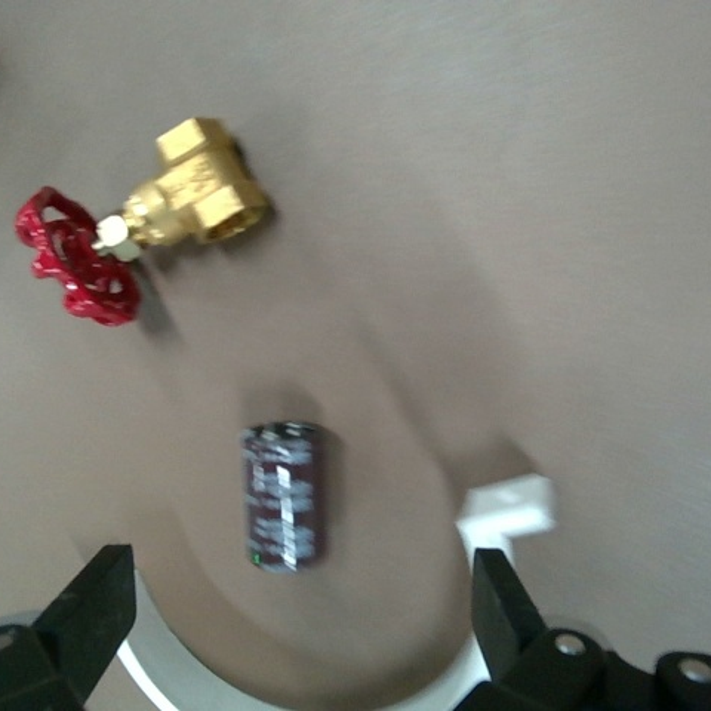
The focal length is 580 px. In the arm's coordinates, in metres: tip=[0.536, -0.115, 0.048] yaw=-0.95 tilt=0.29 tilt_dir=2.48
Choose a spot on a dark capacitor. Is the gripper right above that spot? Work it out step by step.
Dark capacitor: pixel (286, 493)
Where the gripper would land: (351, 504)
Error right in the picture ≈ -0.017 m
Error up in the picture ≈ 0.012 m
Picture right, in the arm's axes = (cos(yaw), sin(yaw)) = (cos(-0.95), sin(-0.95)) = (0.582, -0.813)
Picture up, in the arm's axes = (-sin(yaw), cos(yaw)) = (0.813, 0.582)
Move = error right × picture right + error up × picture up = -0.017 × (0.582, -0.813) + 0.012 × (0.813, 0.582) = (0.000, 0.021) m
Target = tip + move = (0.536, -0.115) + (0.000, 0.021) = (0.536, -0.094) m
Length of the move = √(0.000² + 0.021²) = 0.021 m
Lined up (within 0.02 m)? 0.021 ≥ 0.02, so no
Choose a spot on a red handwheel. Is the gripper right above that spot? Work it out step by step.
Red handwheel: pixel (80, 267)
Where the gripper would land: (351, 504)
Error right in the picture ≈ -0.082 m
Error up in the picture ≈ 0.090 m
Picture right, in the arm's axes = (cos(yaw), sin(yaw)) = (cos(-0.95), sin(-0.95)) = (0.582, -0.813)
Picture up, in the arm's axes = (-sin(yaw), cos(yaw)) = (0.813, 0.582)
Move = error right × picture right + error up × picture up = -0.082 × (0.582, -0.813) + 0.090 × (0.813, 0.582) = (0.025, 0.119) m
Target = tip + move = (0.536, -0.115) + (0.025, 0.119) = (0.561, 0.004) m
Length of the move = √(0.025² + 0.119²) = 0.122 m
Lined up (within 0.02 m)? 0.122 ≥ 0.02, so no
